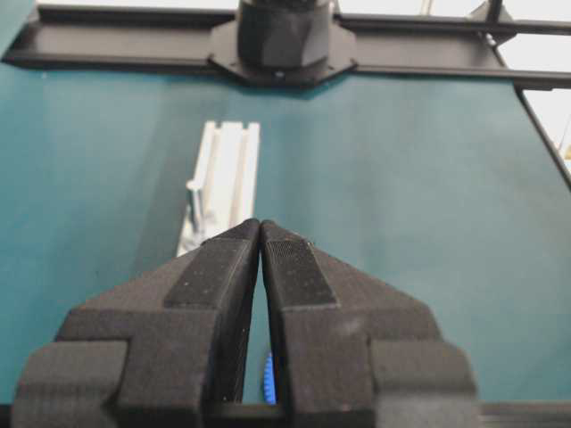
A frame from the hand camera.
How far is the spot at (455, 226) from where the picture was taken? 56.8 centimeters
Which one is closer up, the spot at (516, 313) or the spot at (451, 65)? the spot at (516, 313)
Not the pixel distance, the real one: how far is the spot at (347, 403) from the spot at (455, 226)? 51.0 centimeters
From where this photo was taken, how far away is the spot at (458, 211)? 58.7 centimeters
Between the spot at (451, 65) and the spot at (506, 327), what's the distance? 51.4 centimeters
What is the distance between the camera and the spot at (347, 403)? 8.7 centimeters
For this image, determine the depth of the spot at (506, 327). 46.7 centimeters
